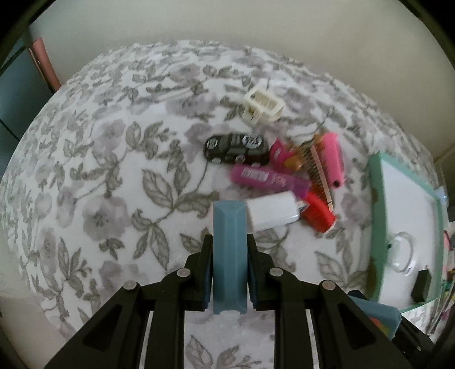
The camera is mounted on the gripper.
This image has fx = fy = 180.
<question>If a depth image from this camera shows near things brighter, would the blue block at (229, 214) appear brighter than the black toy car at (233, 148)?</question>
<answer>Yes</answer>
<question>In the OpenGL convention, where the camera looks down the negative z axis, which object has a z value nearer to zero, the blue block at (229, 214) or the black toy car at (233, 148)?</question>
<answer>The blue block</answer>
